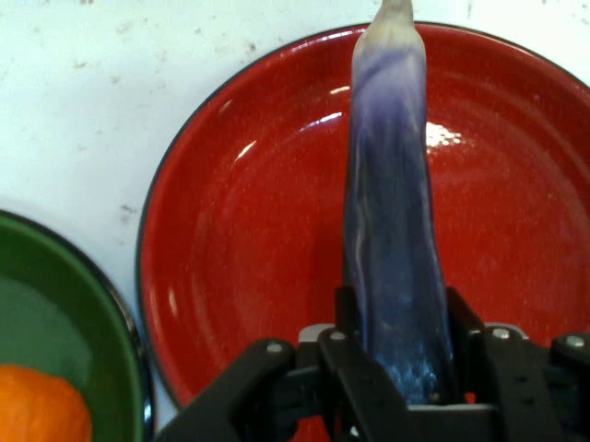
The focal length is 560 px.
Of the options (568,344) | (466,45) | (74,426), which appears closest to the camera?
(568,344)

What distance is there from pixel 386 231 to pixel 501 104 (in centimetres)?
16.3

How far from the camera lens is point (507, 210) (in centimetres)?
28.3

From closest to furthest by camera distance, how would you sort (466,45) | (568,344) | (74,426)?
(568,344)
(74,426)
(466,45)

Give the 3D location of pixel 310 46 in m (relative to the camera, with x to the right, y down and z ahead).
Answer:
(0.007, -0.087, 0.279)

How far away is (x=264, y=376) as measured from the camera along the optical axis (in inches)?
4.81

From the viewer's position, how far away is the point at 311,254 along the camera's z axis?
28.1 cm

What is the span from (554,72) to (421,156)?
0.146m

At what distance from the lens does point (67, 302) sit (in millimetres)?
267

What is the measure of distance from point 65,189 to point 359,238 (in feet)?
0.650

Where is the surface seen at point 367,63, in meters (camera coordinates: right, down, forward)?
(0.022, -0.049, 0.176)

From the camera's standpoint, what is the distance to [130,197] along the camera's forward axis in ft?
0.982

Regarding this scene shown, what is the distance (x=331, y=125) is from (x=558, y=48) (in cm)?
13.6

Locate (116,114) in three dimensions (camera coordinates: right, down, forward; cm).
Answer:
(-10.1, -6.0, 31.7)

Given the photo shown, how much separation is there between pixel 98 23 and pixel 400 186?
0.253 m

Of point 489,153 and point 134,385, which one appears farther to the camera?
point 489,153

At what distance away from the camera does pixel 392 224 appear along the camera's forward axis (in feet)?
0.540

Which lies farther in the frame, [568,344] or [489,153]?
[489,153]

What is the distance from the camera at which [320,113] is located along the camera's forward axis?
0.302 metres

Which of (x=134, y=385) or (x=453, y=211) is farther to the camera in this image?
(x=453, y=211)

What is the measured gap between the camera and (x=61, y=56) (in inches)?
13.07

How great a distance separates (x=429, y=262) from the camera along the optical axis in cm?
16.1
